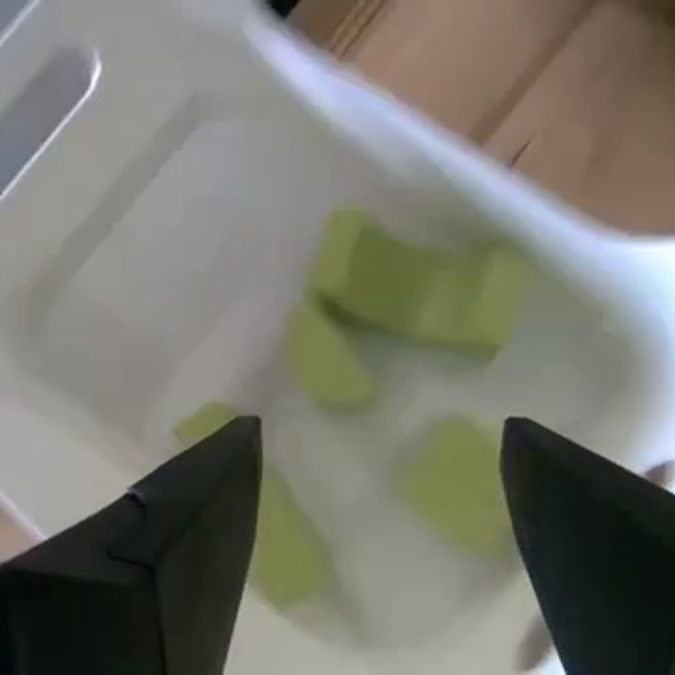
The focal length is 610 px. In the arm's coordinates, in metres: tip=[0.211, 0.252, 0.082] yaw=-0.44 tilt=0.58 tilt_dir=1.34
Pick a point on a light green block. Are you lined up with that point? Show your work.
Light green block: at (291, 559)
Where the gripper would land: (407, 462)
Offset right in the picture ≈ -0.036 m
Offset up in the picture ≈ -0.029 m
Picture right, in the arm's axes = (cos(yaw), sin(yaw)) = (cos(-0.44), sin(-0.44)) = (0.905, -0.426)
Picture up, in the arm's axes = (-sin(yaw), cos(yaw)) = (0.426, 0.905)
Move = offset right × picture right + offset up × picture up = -0.036 × (0.905, -0.426) + (-0.029) × (0.426, 0.905) = (-0.045, -0.011) m
Target = tip + move = (0.211, 0.252) + (-0.045, -0.011) = (0.166, 0.241) m
Length of the move = √((-0.045)² + (-0.011)²) = 0.046 m
Lined up (within 0.02 m)? 0.046 ≥ 0.02, so no
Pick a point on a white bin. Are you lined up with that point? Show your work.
White bin: at (59, 300)
Where the gripper would land: (407, 462)
Offset right in the picture ≈ -0.125 m
Offset up in the picture ≈ 0.058 m
Picture right, in the arm's axes = (cos(yaw), sin(yaw)) = (cos(-0.44), sin(-0.44)) = (0.905, -0.426)
Picture up, in the arm's axes = (-sin(yaw), cos(yaw)) = (0.426, 0.905)
Move = offset right × picture right + offset up × picture up = -0.125 × (0.905, -0.426) + 0.058 × (0.426, 0.905) = (-0.088, 0.106) m
Target = tip + move = (0.211, 0.252) + (-0.088, 0.106) = (0.123, 0.358) m
Length of the move = √((-0.088)² + 0.106²) = 0.138 m
Lined up (within 0.02 m)? 0.138 ≥ 0.02, so no
